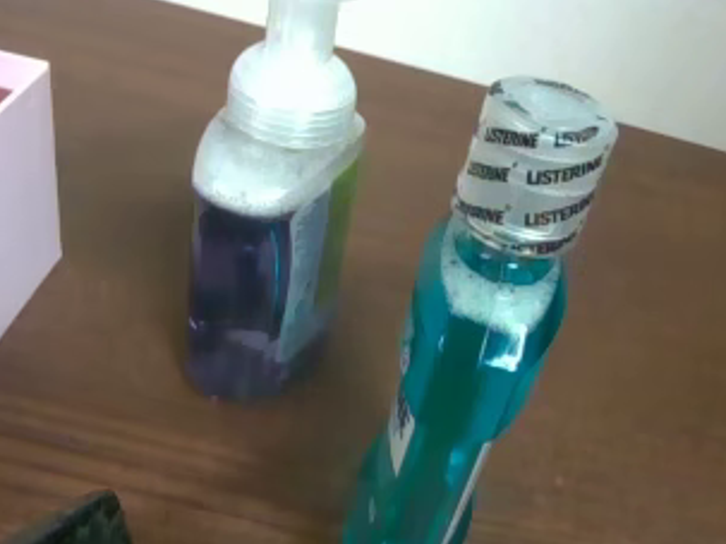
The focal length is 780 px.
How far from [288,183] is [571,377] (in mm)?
176

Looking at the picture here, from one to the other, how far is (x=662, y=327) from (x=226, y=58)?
347mm

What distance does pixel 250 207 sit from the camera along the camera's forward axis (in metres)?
0.26

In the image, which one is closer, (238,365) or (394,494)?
(394,494)

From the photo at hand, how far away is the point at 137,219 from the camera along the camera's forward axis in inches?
15.84

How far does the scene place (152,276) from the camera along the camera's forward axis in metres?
0.37

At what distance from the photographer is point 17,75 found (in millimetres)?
312

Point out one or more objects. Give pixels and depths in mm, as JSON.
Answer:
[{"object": "blue mouthwash bottle", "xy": [475, 384], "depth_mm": 187}]

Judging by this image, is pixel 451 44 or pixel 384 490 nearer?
pixel 384 490

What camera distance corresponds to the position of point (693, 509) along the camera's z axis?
31.0cm

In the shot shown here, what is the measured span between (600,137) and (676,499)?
0.686 feet

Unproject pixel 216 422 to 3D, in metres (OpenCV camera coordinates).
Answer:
(-0.054, 0.057, 0.313)

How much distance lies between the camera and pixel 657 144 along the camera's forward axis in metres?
0.59

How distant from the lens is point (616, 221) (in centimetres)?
48.2

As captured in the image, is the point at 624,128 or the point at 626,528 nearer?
the point at 626,528

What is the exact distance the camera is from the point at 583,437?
33.3 centimetres

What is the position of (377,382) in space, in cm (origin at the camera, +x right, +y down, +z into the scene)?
(0.8, 4.8, 34.2)

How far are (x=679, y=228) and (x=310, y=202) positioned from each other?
0.32m
